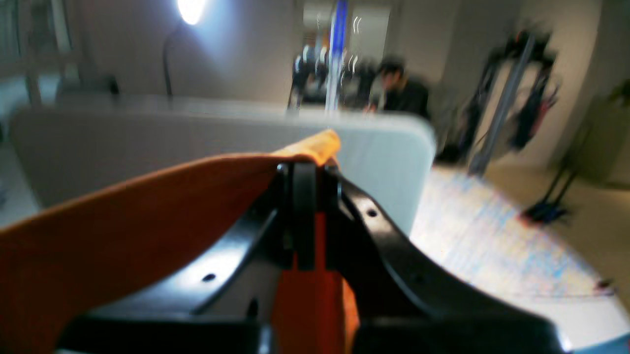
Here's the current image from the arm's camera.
pixel 187,94 depth from viewpoint: 6.6 ft.
pixel 577,41 observed depth: 7.1 ft.
which farther pixel 279,14 or pixel 622,179: Pixel 622,179.
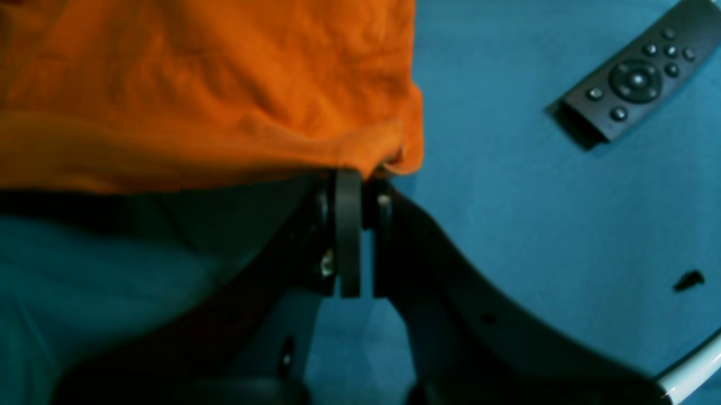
pixel 359,54 depth from viewpoint: 0.6 ft.
pixel 512,22 observed depth: 0.7 ft.
